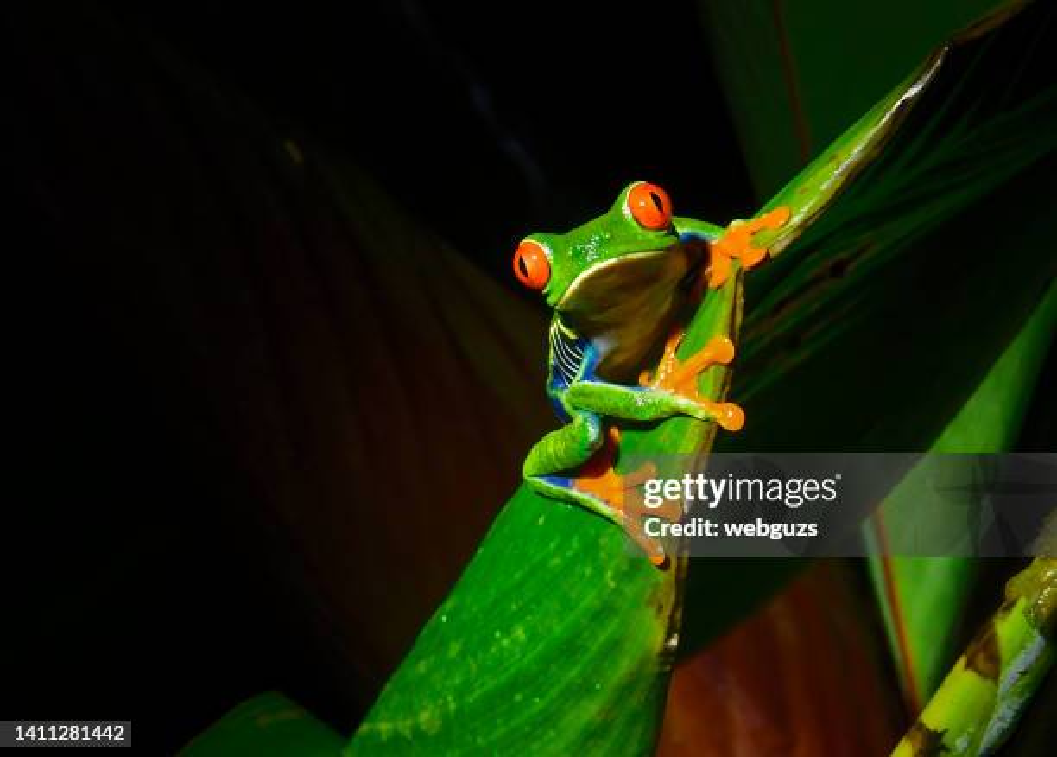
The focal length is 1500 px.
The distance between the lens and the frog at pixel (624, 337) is 20.8 cm.
